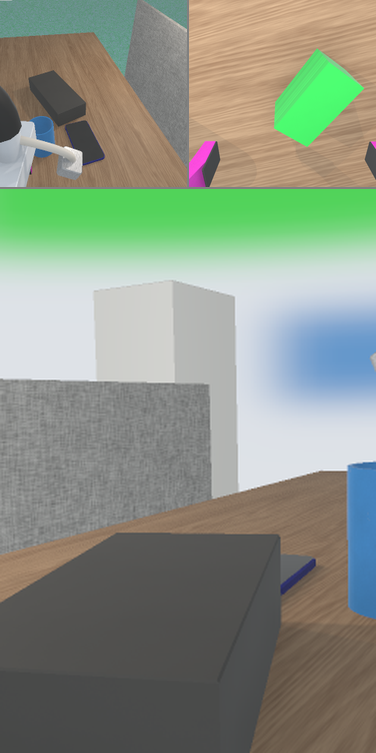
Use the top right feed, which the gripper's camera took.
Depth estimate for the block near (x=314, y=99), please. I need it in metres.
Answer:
around 0.131 metres
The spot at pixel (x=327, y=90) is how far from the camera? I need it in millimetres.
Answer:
around 128 millimetres
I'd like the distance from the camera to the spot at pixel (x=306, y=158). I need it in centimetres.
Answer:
around 21.5 centimetres
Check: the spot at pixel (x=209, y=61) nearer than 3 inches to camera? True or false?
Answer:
false
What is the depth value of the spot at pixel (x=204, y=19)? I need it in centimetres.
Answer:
around 14.7 centimetres
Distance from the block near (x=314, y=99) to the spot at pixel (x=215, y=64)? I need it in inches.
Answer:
around 3.7 inches
